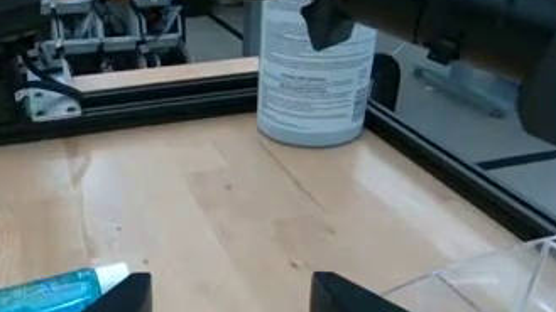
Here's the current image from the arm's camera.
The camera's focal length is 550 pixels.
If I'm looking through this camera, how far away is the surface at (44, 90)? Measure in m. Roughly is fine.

0.55 m or so.

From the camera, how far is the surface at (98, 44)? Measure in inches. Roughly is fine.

Looks like 82 in.

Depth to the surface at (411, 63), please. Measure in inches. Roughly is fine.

138 in or so.

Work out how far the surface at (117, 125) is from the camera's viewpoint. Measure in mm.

Depth: 553 mm.

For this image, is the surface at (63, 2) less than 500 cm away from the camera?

yes

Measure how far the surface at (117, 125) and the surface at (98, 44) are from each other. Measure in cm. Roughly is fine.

My estimate is 167 cm.

